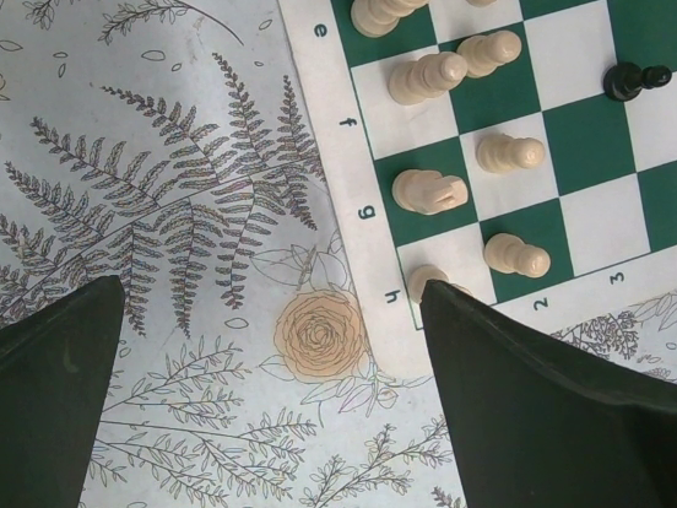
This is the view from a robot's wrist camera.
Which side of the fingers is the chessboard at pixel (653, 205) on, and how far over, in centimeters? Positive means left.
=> -16.4
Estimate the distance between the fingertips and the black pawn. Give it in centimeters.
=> 17.3
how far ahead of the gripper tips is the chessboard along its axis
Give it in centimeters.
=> 7.1
